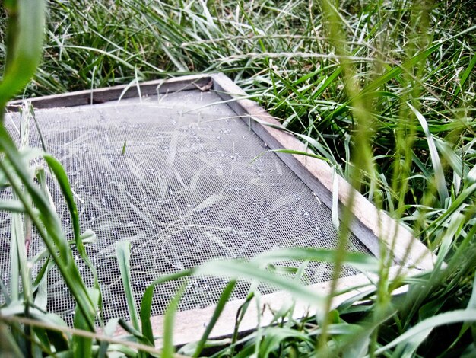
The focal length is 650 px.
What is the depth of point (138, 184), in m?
1.005
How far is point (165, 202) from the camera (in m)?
0.967
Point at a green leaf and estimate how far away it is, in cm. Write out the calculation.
Location: (433, 157)
Edge pixels: (408, 103), (444, 204)
Apparent span = √((444 - 408)² + (204 - 103)²) = 107 px
Physical span ≈ 15.5 cm
Depth = focal length × physical span / apparent span = 650 × 15.5 / 107 = 94.2 cm
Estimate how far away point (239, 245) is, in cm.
88.8
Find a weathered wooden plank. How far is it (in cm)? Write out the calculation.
Location: (323, 183)
Edge pixels: (212, 77), (429, 267)
Apparent span = √((429 - 212)² + (267 - 77)²) = 288 px
Physical span ≈ 41.1 cm
Depth = focal length × physical span / apparent span = 650 × 41.1 / 288 = 92.8 cm
